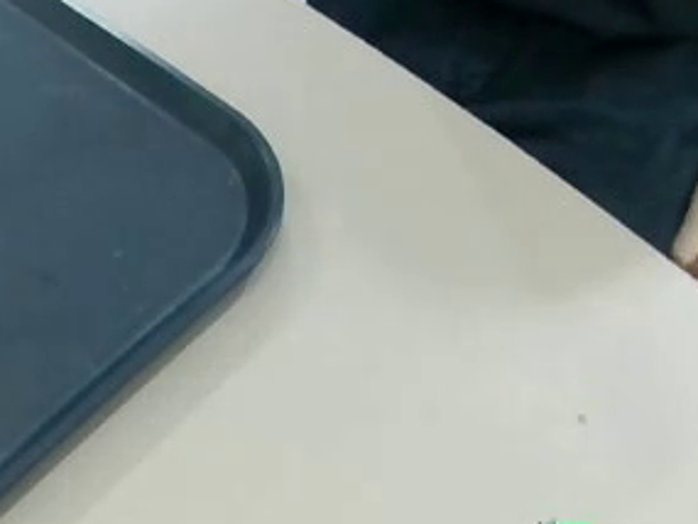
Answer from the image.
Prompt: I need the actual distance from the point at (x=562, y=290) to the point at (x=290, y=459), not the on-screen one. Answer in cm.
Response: 13.2

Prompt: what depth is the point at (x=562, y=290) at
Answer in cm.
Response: 35.2

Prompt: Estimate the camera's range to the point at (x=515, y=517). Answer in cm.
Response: 29.4

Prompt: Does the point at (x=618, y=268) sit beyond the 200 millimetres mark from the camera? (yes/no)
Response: Yes.

